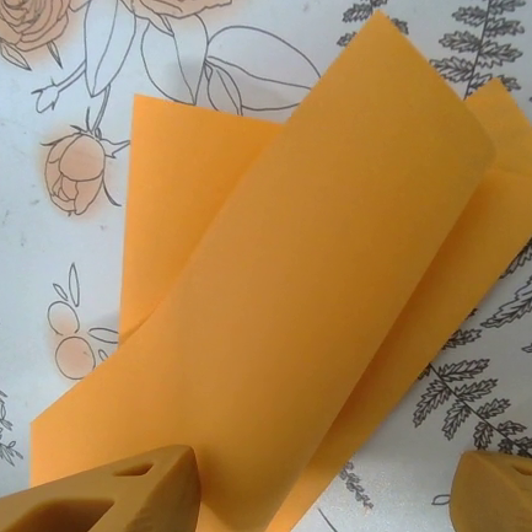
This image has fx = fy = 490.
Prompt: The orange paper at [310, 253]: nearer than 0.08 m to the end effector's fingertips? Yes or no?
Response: Yes.

